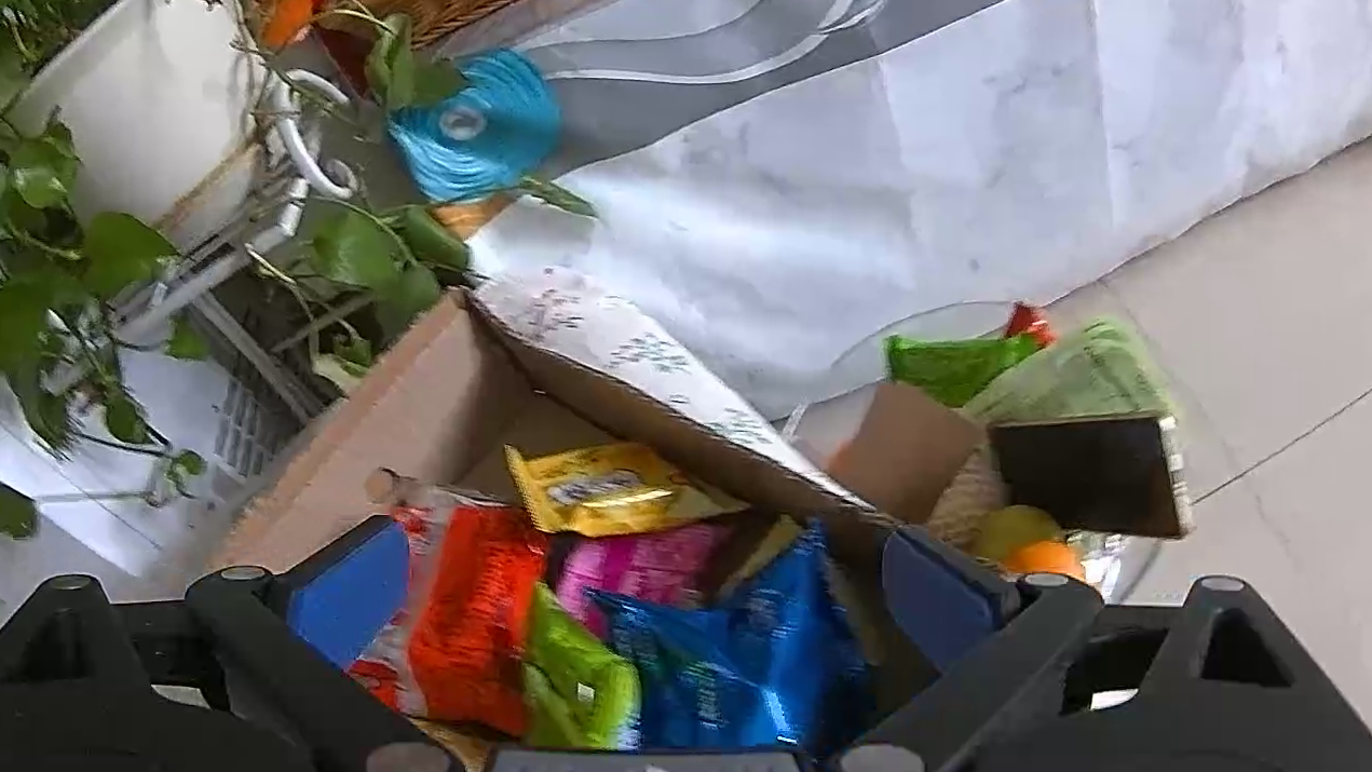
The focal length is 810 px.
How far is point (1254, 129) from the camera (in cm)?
56.3
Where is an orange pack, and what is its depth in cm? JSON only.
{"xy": [444, 661], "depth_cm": 26.5}
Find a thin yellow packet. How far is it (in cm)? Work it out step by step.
Pixel: (606, 490)
Edges: (520, 492), (711, 488)
Size in the image = sqrt((711 - 520)**2 + (492 - 488)**2) = 191 px
Physical size ~ 7.4 cm
Distance = focal length * physical size / size in the image = 810 * 7.4 / 191 = 31.4 cm
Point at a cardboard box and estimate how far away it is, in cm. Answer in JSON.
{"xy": [462, 388], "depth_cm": 39.6}
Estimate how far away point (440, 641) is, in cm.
27.1
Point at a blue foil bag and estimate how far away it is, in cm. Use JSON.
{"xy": [756, 671], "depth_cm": 20.9}
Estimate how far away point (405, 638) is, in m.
0.28
